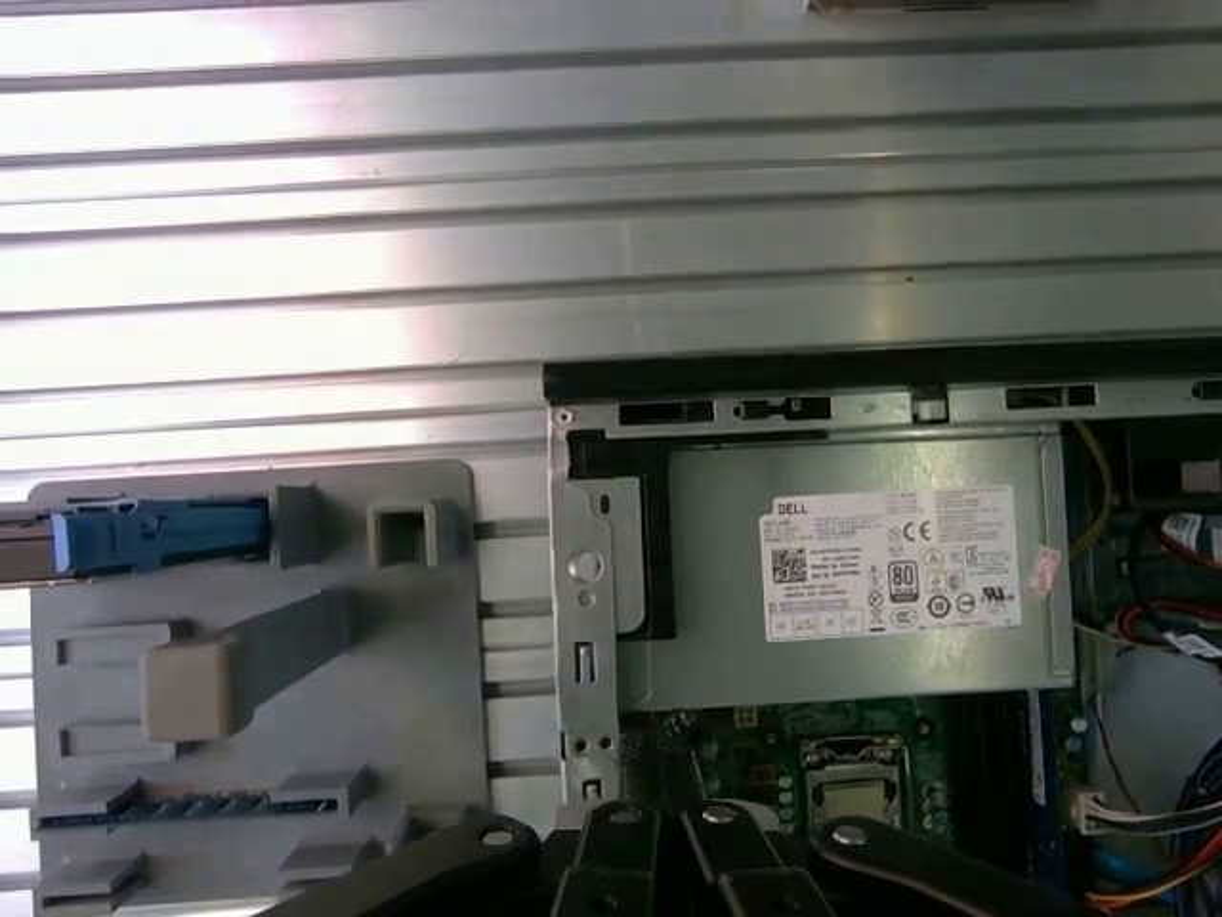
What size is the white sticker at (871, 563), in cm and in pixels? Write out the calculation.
Real size ≈ 7.7 cm
Opposite edges: (762, 570), (1017, 554)
Size in pixels = √((1017 - 762)² + (570 - 554)²) = 256 px
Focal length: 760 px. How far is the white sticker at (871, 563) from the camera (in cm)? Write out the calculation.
Distance = focal length · real size / size in pixels = 760 · 7.7 / 256 = 22.9 cm
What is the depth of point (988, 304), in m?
0.387
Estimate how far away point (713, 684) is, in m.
0.221
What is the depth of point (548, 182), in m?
0.383
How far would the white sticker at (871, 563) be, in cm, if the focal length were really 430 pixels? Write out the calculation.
Distance = focal length · real size / size in pixels = 430 · 7.7 / 256 = 12.9 cm
